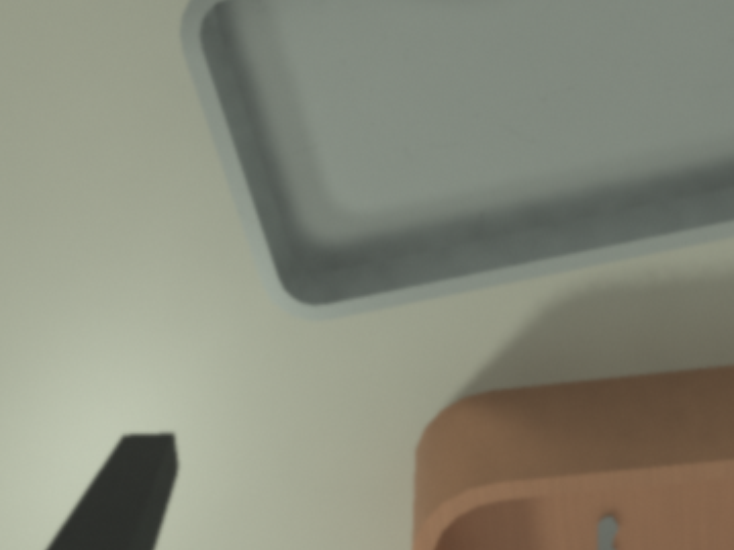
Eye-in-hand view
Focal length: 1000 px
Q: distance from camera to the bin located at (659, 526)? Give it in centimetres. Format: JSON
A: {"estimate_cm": 39.8}
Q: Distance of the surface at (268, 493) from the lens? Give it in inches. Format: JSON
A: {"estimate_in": 16.0}
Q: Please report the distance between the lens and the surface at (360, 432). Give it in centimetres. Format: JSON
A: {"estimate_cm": 39.0}
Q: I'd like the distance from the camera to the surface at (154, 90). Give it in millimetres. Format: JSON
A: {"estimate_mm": 334}
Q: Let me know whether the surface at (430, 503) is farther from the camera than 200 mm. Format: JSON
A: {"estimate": true}
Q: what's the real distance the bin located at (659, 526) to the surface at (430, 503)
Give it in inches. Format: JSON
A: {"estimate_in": 4.4}
